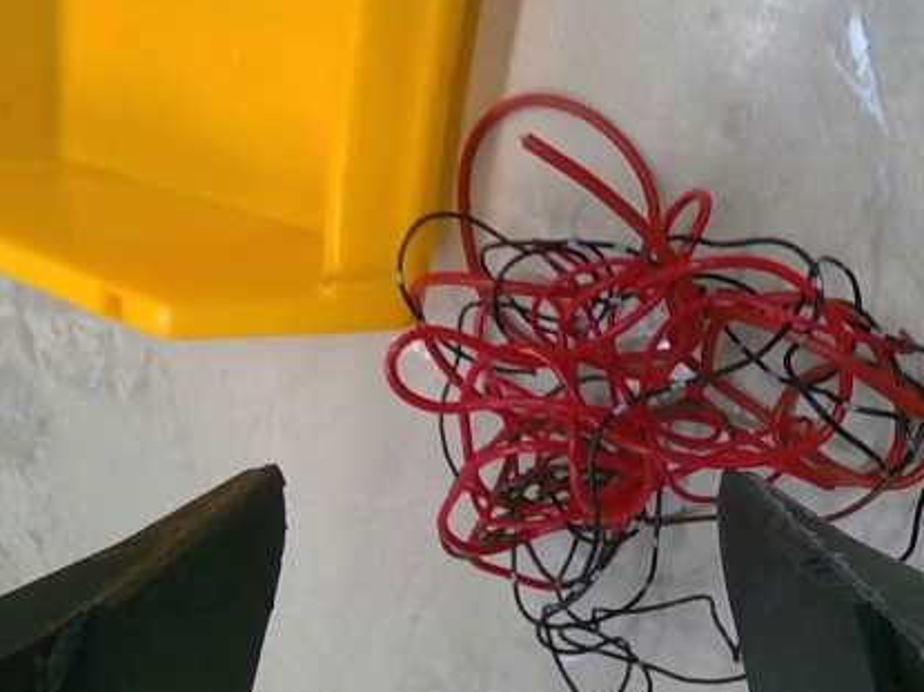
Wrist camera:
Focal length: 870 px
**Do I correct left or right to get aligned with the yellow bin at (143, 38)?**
Left, as far as I can tell.

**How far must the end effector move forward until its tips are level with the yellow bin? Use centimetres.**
Roughly 18.1 cm ahead of the tips.

